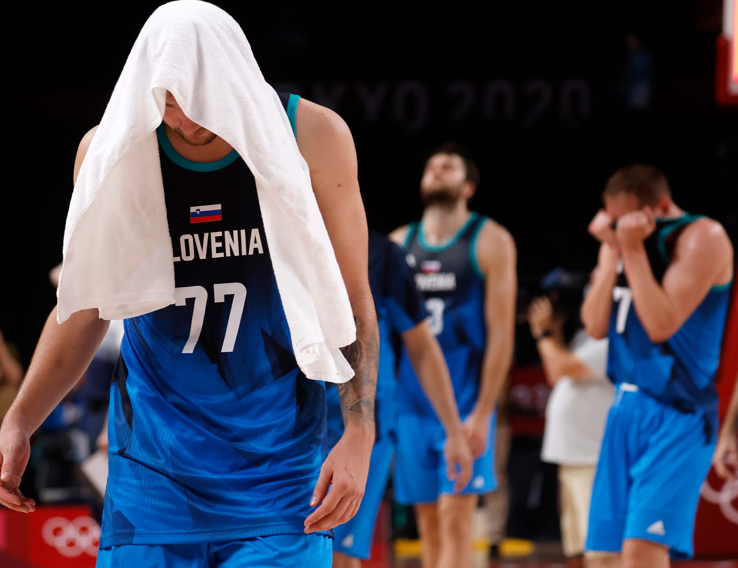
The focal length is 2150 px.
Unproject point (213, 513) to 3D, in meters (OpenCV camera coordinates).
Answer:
(-0.29, 0.42, 3.99)

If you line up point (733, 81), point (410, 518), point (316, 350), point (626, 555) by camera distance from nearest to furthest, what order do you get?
1. point (316, 350)
2. point (626, 555)
3. point (733, 81)
4. point (410, 518)

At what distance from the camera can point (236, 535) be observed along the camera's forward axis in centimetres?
398

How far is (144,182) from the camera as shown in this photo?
13.6 feet

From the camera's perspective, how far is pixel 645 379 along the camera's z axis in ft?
28.0

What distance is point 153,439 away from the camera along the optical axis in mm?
4133

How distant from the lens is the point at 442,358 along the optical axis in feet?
29.3

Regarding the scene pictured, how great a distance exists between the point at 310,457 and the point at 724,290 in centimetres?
468

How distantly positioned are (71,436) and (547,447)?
646 centimetres

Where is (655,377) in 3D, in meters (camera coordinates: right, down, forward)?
(1.13, 0.37, 8.48)

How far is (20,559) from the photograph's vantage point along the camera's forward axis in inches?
649

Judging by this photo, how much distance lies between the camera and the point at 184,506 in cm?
401

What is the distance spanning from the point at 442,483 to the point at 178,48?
698cm

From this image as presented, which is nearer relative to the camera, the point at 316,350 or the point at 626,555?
the point at 316,350

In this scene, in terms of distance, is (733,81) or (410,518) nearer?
(733,81)

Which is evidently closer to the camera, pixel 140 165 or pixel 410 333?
pixel 140 165

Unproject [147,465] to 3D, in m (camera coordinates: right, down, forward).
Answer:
(-0.42, 0.35, 4.12)

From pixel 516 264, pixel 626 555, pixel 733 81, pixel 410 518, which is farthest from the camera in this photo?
pixel 516 264

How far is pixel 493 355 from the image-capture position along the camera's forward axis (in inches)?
428

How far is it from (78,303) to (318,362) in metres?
0.49

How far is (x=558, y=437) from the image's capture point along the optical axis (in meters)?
14.2

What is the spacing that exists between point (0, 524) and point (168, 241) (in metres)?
12.7

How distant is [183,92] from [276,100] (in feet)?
1.08
